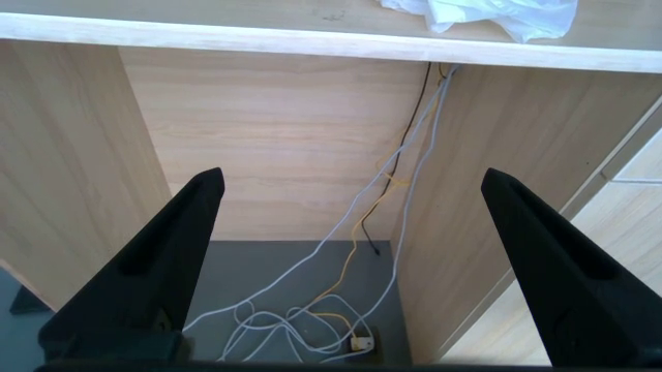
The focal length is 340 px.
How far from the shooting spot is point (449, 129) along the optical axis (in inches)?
31.52

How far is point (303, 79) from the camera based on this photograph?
810mm

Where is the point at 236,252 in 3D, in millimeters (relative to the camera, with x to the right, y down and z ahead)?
(-335, 195, 1210)

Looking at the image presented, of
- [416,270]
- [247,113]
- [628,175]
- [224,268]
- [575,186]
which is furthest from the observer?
[224,268]

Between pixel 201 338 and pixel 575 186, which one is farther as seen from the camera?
pixel 201 338

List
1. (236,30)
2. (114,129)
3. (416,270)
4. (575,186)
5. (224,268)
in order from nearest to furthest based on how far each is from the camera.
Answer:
(236,30) → (575,186) → (114,129) → (416,270) → (224,268)

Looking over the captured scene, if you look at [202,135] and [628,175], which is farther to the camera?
[202,135]

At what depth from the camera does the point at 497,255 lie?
620mm

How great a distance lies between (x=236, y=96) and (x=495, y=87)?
22.76 inches

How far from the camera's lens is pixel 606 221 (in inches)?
18.12

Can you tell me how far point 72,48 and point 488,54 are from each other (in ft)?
2.31

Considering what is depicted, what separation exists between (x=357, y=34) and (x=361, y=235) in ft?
3.43

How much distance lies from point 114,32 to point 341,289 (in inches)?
40.75

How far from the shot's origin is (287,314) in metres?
1.10

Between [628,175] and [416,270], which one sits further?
[416,270]

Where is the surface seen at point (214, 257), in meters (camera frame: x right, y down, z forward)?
(-0.408, 0.211, 1.199)

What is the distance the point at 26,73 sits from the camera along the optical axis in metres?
0.51

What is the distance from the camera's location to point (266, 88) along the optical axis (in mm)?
822

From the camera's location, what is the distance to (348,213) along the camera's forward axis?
1.17 meters

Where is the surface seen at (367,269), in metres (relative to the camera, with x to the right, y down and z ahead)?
(0.131, 0.252, 1.201)

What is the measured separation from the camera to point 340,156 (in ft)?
3.24

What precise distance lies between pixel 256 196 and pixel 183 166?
235 mm

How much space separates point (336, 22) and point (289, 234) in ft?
3.43
